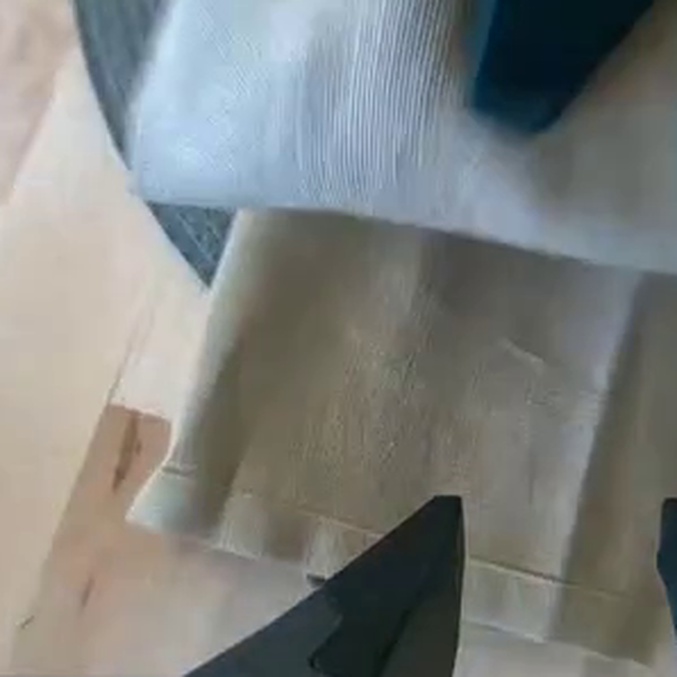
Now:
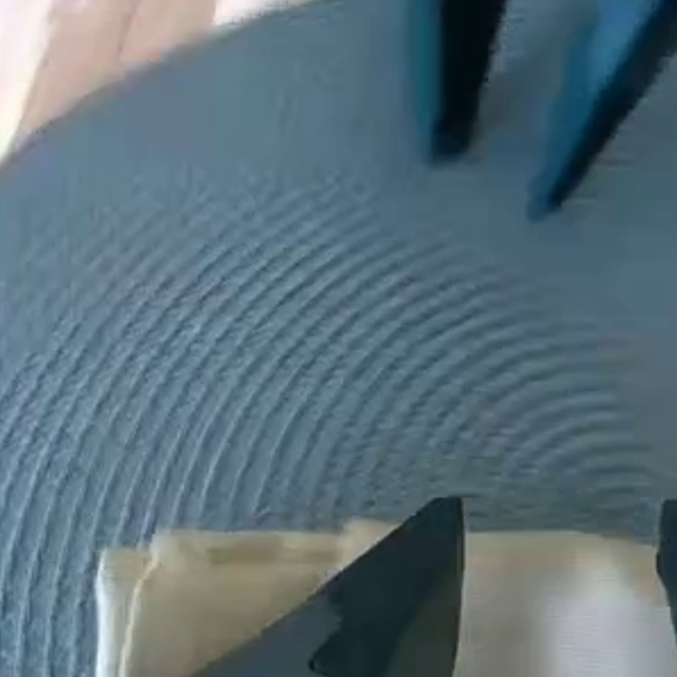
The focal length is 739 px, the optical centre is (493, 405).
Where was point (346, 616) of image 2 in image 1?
on the gripper
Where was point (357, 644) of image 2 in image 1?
on the gripper
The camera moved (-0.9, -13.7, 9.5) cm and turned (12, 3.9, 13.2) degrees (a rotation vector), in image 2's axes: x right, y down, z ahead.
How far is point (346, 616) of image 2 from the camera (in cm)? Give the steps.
In image 1: it moves with the camera, so can't triangulate
Depth by eye ≈ 6.8 cm
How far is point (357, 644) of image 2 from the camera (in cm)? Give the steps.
In image 1: it moves with the camera, so can't triangulate
Depth by eye ≈ 6.4 cm
